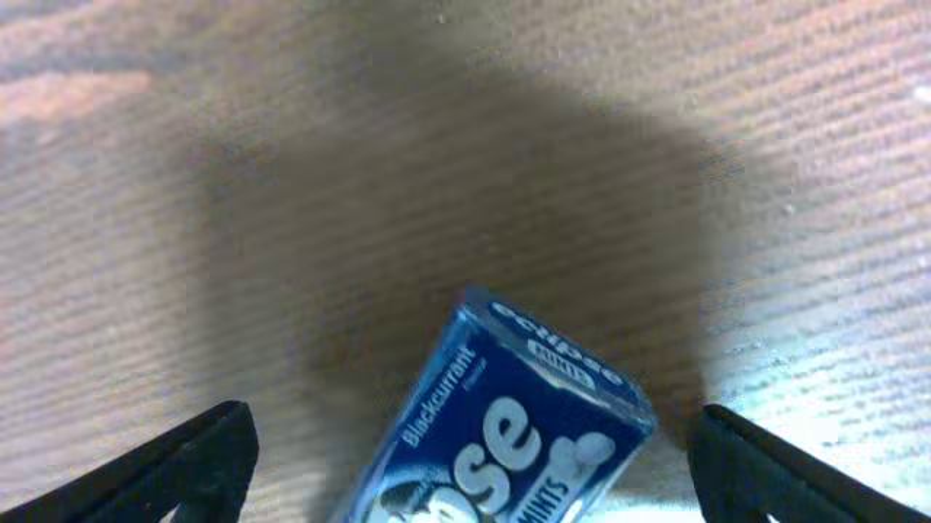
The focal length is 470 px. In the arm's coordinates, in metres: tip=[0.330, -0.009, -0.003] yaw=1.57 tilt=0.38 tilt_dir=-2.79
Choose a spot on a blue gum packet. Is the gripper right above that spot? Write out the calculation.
Blue gum packet: at (525, 426)
Spot straight below the gripper: (463, 428)
Error right in the image ~ 0.012 m
Error up in the image ~ 0.010 m
Image right, in the arm's axes = (cos(yaw), sin(yaw)) = (cos(1.57), sin(1.57)) = (0.001, 1.000)
Image up, in the arm's axes = (-sin(yaw), cos(yaw)) = (-1.000, 0.001)
Move = error right * image right + error up * image up = 0.012 * (0.001, 1.000) + 0.010 * (-1.000, 0.001) = (-0.010, 0.012) m
Target = tip + move = (0.330, -0.009) + (-0.010, 0.012) = (0.320, 0.003) m
Distance to move = sqrt((-0.010)**2 + 0.012**2) = 0.016 m
Lined up (within 0.02 m)? 0.016 < 0.02, so yes
